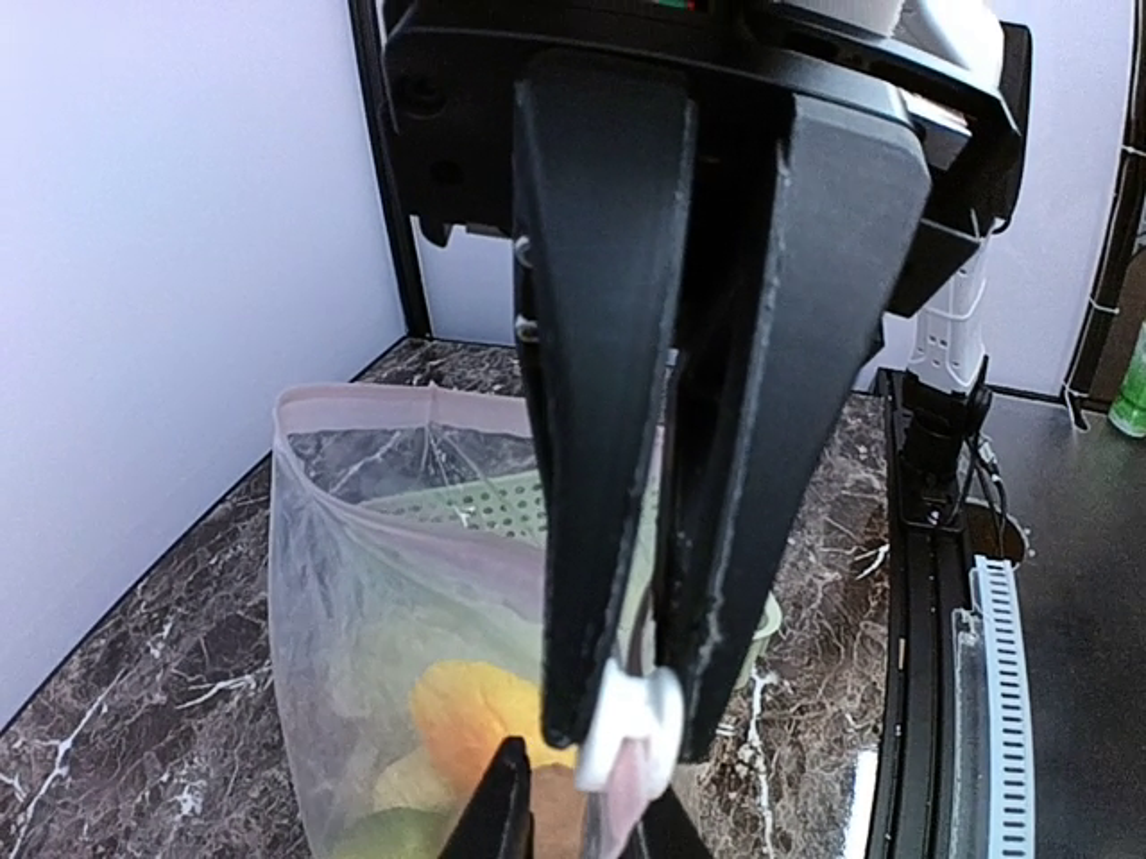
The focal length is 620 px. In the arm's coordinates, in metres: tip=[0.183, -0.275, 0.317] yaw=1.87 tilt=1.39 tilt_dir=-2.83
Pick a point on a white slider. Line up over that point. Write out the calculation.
White slider: at (638, 707)
Where the gripper would land: (572, 757)
Error right in the picture ≈ 0.010 m
Error up in the picture ≈ -0.012 m, ignoring height (the point only appears above the landing spot because of the viewpoint)
Picture right, in the arm's axes = (cos(yaw), sin(yaw)) = (cos(1.87), sin(1.87)) = (-0.295, 0.956)
Picture up, in the arm's axes = (-sin(yaw), cos(yaw)) = (-0.956, -0.295)
Move = error right × picture right + error up × picture up = 0.010 × (-0.295, 0.956) + (-0.012) × (-0.956, -0.295) = (0.009, 0.013) m
Target = tip + move = (0.183, -0.275) + (0.009, 0.013) = (0.192, -0.262) m
Distance to move = √(0.009² + 0.013²) = 0.016 m
Lined up already (within 0.02 m)? 0.016 < 0.02, so yes
